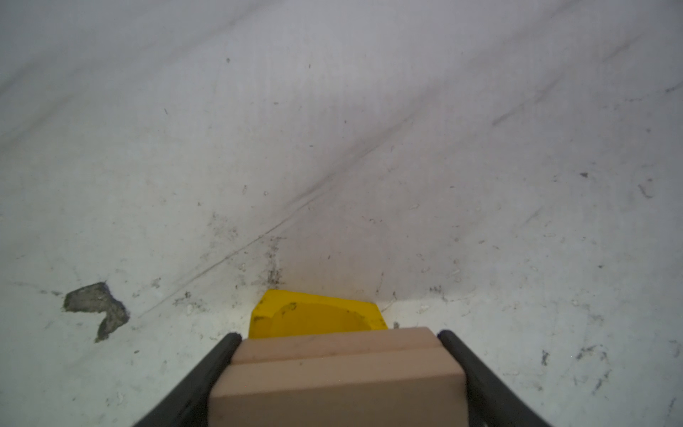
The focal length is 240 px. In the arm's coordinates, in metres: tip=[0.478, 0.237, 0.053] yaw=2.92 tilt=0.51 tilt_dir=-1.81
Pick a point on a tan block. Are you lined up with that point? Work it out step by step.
Tan block: at (338, 373)
Where the gripper would land: (334, 343)
Error right in the image ≈ 0.001 m
Error up in the image ≈ 0.003 m
Image right, in the arm's axes = (cos(yaw), sin(yaw)) = (cos(2.92), sin(2.92)) = (-0.976, 0.220)
Image up, in the arm's axes = (-sin(yaw), cos(yaw)) = (-0.220, -0.976)
Move = error right · image right + error up · image up = 0.001 · (-0.976, 0.220) + 0.003 · (-0.220, -0.976) = (-0.002, -0.003) m
New position = tip + move = (0.478, 0.237) + (-0.002, -0.003) = (0.476, 0.234) m
Distance to move = √((-0.002)² + (-0.003)²) = 0.004 m
Lined up (within 0.02 m)? 0.004 < 0.02, so yes
